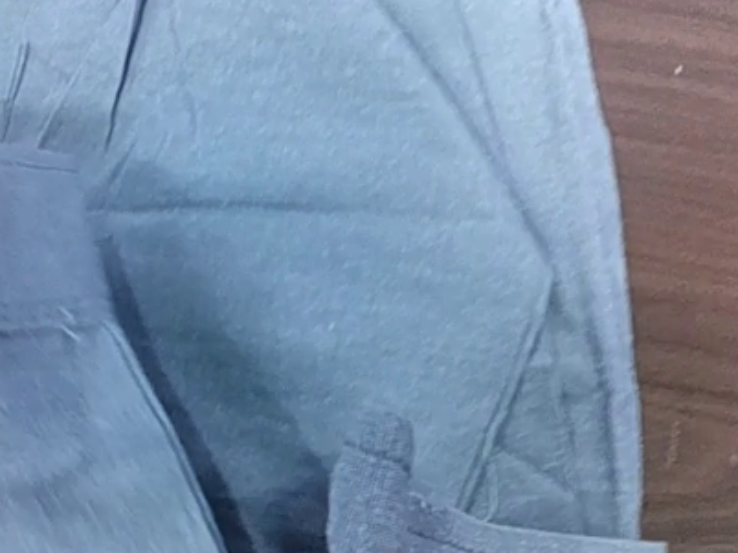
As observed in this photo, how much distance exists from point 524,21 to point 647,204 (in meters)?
0.074

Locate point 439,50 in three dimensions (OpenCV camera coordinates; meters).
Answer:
(0.022, -0.070, 0.185)

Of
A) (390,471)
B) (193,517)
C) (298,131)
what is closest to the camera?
(390,471)

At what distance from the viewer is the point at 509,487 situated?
143 millimetres

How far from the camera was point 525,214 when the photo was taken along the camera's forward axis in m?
0.165

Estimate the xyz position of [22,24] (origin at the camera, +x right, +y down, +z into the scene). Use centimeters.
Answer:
(-12.9, -9.7, 19.7)

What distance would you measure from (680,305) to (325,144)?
110mm

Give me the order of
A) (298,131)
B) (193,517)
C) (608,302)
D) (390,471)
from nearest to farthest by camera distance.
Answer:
(390,471) < (193,517) < (608,302) < (298,131)

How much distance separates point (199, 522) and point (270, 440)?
0.117ft

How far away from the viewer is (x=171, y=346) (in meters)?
0.161

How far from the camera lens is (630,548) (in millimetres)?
136

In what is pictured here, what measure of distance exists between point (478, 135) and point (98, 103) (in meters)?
0.121

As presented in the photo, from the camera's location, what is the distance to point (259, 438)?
15.2 centimetres

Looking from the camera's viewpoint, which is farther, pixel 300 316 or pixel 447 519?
pixel 300 316

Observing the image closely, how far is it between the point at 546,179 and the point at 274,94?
0.083 metres

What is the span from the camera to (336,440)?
0.151 meters

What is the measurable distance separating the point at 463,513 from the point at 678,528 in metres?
0.061

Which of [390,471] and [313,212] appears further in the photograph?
[313,212]

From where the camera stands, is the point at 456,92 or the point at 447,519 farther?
the point at 456,92

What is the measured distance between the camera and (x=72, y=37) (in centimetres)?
19.3

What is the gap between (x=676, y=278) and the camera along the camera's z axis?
0.166 meters

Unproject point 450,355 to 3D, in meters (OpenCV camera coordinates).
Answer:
(0.020, 0.020, 0.153)

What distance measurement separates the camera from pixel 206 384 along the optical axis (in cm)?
15.7
